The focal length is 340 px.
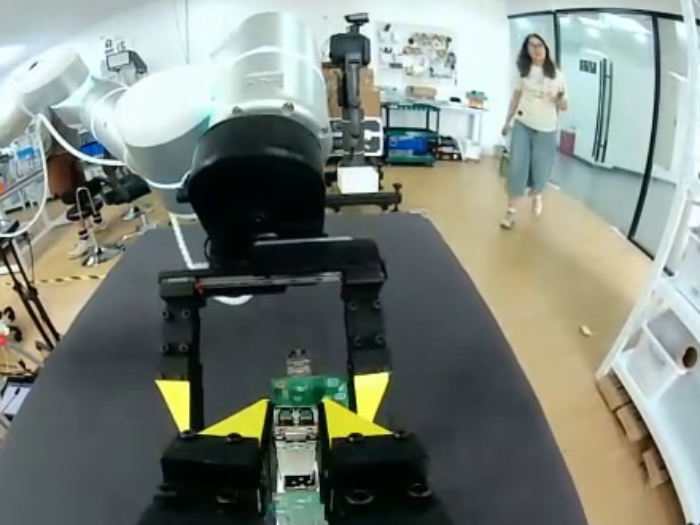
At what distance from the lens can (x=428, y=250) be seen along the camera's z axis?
24.50 inches

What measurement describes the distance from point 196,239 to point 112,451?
1.590 ft

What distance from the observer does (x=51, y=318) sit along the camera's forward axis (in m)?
1.499

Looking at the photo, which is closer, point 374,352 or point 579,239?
point 374,352

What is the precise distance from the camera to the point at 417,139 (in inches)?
141.32

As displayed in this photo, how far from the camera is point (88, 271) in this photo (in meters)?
1.974

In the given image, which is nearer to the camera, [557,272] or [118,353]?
[118,353]

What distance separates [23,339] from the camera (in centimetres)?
127.7

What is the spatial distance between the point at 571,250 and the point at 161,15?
493.8 centimetres

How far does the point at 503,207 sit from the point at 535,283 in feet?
3.741

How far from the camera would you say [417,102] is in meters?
3.564

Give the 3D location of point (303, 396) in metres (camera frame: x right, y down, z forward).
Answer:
(-0.028, 0.083, 0.193)

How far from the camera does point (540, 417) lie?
0.310 m

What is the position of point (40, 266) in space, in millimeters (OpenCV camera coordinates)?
(-2725, -15, 2045)

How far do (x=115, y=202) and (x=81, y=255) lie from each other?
2.615 ft

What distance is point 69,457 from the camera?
0.228m

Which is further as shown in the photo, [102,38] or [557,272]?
[102,38]
